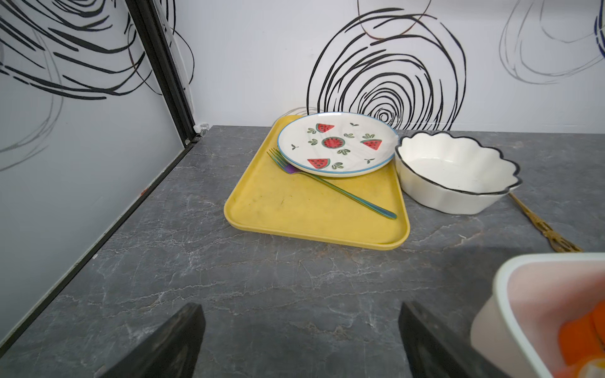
1. Nearest to the fingers out of the teal fork and the yellow tray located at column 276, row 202?
the yellow tray
